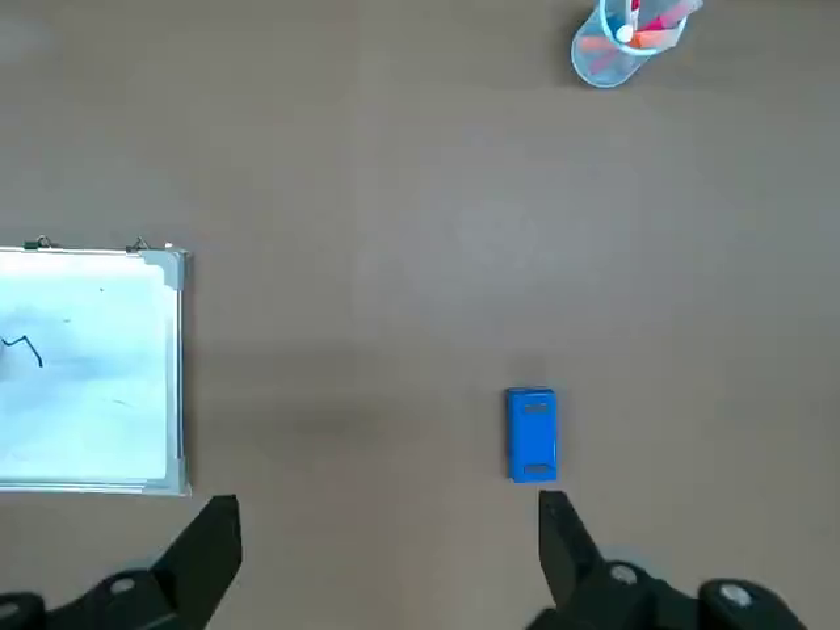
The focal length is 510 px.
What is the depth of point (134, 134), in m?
0.60
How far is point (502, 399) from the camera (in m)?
0.62
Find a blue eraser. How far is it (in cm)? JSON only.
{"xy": [532, 406], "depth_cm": 59.4}
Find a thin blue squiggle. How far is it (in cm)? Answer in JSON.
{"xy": [21, 340], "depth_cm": 60.5}
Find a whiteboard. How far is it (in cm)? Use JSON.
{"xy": [92, 420], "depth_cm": 61.3}
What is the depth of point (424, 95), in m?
0.60
